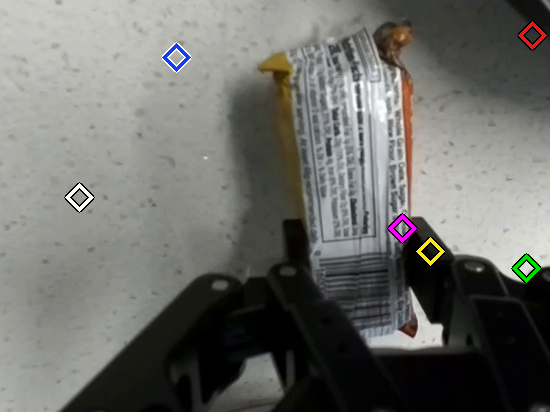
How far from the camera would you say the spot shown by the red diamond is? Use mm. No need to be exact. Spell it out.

one hundred seventy-two millimetres

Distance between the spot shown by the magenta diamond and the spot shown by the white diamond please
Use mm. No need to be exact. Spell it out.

one hundred thirty-one millimetres

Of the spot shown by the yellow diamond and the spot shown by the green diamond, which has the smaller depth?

the spot shown by the yellow diamond

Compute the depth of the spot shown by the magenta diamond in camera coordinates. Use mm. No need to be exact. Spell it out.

one hundred fifty-four millimetres

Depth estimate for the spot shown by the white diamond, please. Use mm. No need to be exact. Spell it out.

one hundred ninety-one millimetres

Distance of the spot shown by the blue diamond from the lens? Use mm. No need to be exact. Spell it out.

one hundred seventy-two millimetres

